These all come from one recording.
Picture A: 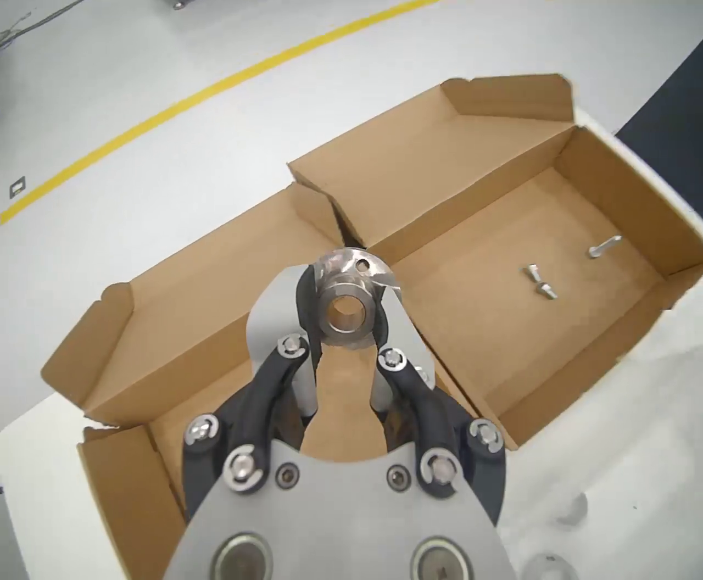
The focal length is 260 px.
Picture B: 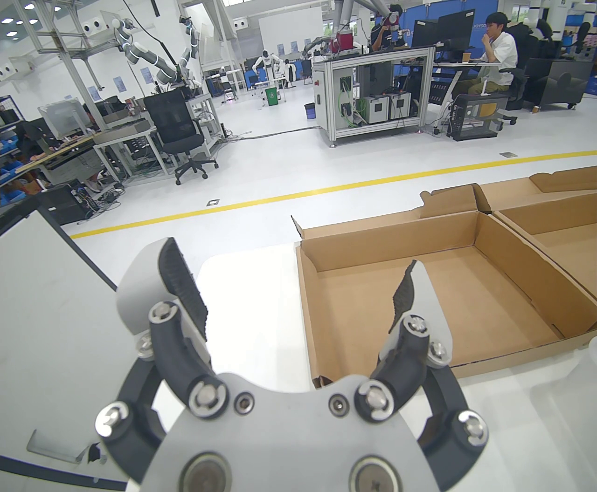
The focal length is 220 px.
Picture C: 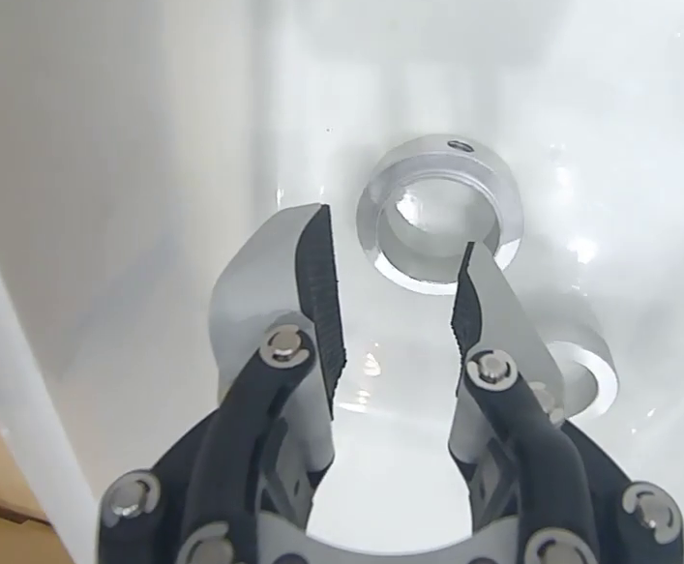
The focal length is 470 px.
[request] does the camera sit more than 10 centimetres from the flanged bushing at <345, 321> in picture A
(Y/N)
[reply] Y
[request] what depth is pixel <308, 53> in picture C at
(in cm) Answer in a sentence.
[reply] Looking through the camera, pixel <308, 53> in picture C is about 12.7 centimetres away.
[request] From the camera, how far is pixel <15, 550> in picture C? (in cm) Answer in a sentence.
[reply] The range from the camera to pixel <15, 550> in picture C is 37.0 centimetres.
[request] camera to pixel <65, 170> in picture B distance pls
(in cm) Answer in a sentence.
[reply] The distance from the camera to pixel <65, 170> in picture B is 275.9 centimetres.
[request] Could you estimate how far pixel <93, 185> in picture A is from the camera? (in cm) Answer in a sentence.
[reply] From where the picture was taken, pixel <93, 185> in picture A is about 131.8 centimetres away.
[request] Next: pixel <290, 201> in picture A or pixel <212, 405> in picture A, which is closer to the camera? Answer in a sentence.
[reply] When pixel <290, 201> in picture A and pixel <212, 405> in picture A are compared by distance to the camera, the closer is pixel <212, 405> in picture A.
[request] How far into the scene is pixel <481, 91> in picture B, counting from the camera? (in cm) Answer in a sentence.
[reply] The estimated depth of pixel <481, 91> in picture B from the camera is 236.0 centimetres.
